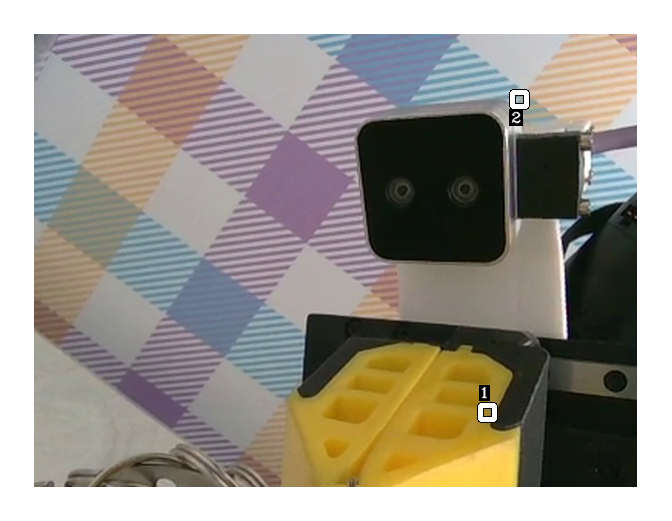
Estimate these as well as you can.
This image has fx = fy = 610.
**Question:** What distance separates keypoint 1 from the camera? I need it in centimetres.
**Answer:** About 11.8 cm from the camera.

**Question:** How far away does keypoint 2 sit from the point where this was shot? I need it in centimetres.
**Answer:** About 61.7 cm from the camera.

